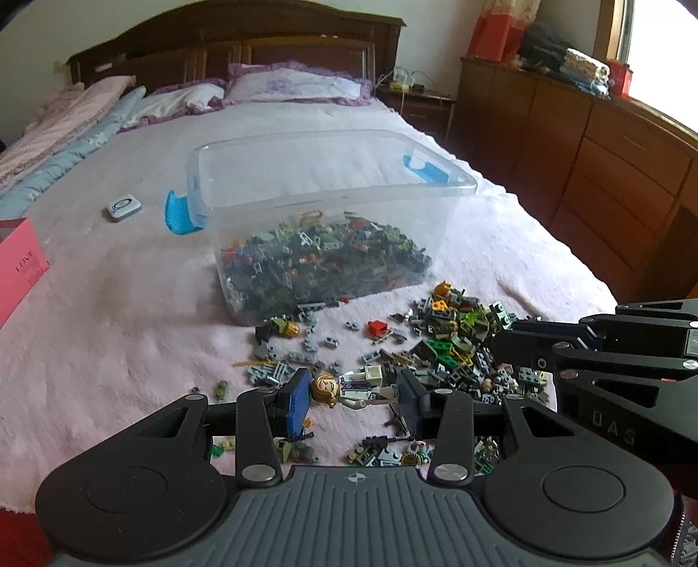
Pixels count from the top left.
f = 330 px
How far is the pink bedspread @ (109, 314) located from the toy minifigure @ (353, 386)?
32.6 cm
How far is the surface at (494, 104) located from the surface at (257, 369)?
192.9 cm
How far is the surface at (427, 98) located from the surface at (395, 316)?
169.0 cm
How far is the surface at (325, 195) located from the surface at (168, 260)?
26.7 cm
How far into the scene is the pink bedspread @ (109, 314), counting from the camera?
30.3 cm
